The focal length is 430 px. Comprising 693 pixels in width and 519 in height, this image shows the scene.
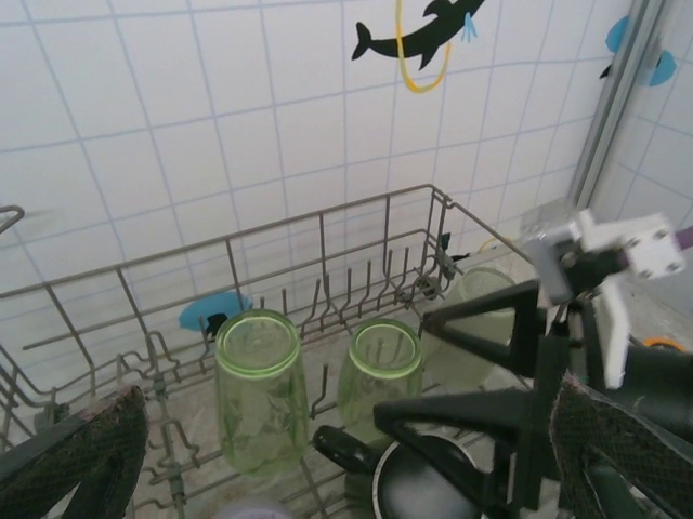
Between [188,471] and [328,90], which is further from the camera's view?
[328,90]

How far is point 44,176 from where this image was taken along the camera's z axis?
38.6 centimetres

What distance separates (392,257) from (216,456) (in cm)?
35.9

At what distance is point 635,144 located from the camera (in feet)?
2.112

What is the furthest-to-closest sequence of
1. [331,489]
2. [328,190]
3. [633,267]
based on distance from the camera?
[328,190]
[331,489]
[633,267]

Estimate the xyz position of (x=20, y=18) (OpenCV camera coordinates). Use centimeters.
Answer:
(-24.9, -18.6, 32.2)

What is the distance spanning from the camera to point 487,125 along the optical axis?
0.582m

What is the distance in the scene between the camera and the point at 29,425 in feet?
1.397

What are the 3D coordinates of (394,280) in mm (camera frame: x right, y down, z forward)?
(73, 28, 631)

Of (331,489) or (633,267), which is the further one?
(331,489)

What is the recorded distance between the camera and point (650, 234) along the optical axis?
0.158m

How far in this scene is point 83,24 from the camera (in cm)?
33.9

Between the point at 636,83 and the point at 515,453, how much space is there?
2.169 feet

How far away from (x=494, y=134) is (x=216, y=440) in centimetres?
52.5

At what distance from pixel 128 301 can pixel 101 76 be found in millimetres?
247

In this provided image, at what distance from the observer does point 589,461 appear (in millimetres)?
83

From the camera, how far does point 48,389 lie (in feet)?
1.630
